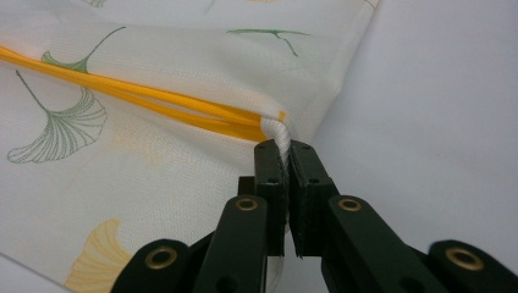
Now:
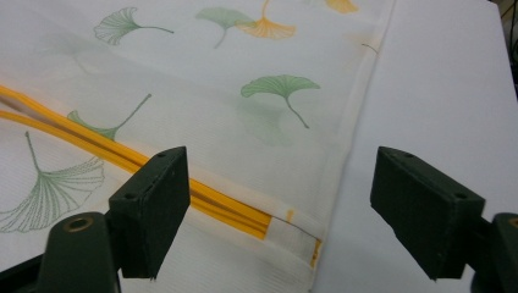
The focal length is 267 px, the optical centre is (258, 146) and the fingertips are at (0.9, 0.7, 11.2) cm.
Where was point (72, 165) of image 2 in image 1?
[75, 103]
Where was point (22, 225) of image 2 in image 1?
[37, 157]
